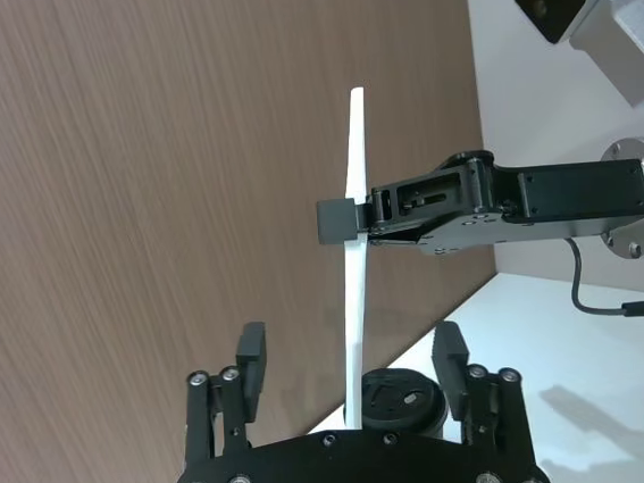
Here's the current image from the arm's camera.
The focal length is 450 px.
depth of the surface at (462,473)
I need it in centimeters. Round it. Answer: 12 cm.
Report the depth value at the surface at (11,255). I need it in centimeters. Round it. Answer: 31 cm.
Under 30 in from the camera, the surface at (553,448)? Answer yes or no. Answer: Yes.
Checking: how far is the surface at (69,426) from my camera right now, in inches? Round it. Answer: 14 in.
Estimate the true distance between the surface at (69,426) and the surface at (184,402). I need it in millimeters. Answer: 95 mm.
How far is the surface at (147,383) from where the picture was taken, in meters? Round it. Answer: 0.38 m.
